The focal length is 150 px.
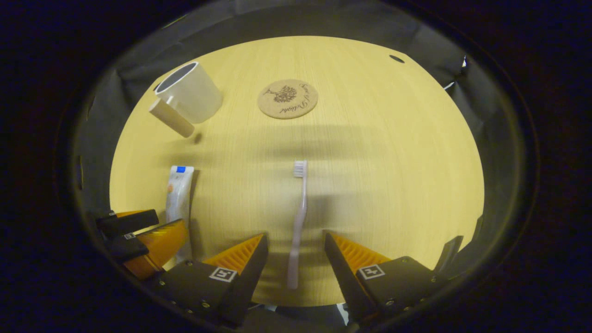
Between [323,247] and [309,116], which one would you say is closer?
[323,247]

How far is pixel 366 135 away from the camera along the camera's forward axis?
18.5cm

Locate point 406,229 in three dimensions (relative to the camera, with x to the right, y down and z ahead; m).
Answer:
(0.153, 0.092, 0.150)

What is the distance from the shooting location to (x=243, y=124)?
196 mm

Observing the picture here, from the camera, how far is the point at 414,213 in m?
0.155

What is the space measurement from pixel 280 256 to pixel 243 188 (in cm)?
10.5

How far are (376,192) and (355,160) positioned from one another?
0.175 ft

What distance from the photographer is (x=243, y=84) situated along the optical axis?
0.721 ft

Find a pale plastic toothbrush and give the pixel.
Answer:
(298,217)

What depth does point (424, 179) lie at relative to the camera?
16.5cm

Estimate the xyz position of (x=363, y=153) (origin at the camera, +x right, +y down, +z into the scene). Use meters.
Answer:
(0.087, -0.026, 0.179)

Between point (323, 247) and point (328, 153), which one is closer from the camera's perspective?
point (323, 247)

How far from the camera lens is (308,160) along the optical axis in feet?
0.588

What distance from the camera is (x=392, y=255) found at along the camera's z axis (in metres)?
0.142

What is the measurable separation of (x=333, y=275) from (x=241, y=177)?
18.6 centimetres

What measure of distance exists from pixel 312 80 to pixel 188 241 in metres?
0.349
